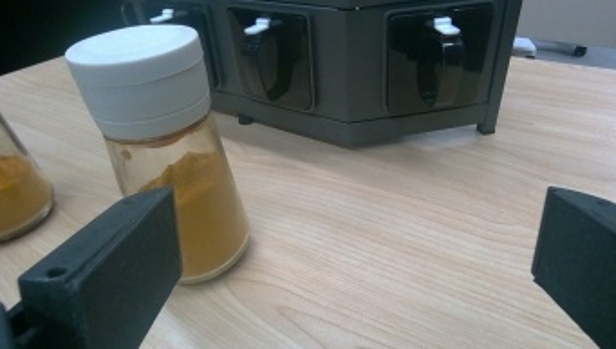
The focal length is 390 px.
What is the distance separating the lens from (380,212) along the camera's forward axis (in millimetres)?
287

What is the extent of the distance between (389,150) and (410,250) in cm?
12.4

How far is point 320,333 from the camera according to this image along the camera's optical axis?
0.687 feet

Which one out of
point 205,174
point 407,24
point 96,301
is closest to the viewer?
point 96,301

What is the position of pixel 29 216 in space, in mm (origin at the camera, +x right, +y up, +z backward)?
(-212, -32, -305)

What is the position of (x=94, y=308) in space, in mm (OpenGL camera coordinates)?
(-33, -21, -61)

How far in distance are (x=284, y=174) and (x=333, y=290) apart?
0.132 metres

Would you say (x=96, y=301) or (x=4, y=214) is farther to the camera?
(x=4, y=214)

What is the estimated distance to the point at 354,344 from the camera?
0.202 metres

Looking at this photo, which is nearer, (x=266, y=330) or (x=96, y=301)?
(x=96, y=301)

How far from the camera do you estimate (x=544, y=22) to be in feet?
4.325

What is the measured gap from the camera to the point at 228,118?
44.5 centimetres

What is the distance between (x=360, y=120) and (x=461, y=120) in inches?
3.71

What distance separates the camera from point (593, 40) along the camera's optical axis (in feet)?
4.113

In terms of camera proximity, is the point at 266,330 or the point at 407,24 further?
the point at 407,24

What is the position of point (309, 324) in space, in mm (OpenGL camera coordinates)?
(1, -82, -215)

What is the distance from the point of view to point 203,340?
0.214 m

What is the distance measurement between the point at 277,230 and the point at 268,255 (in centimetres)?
2.5

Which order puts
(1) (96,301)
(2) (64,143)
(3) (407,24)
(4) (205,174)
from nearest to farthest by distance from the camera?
(1) (96,301) < (4) (205,174) < (3) (407,24) < (2) (64,143)

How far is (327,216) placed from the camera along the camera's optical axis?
289mm

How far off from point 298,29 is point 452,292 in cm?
22.2

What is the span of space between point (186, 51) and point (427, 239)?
0.185m

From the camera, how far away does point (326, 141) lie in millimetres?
374
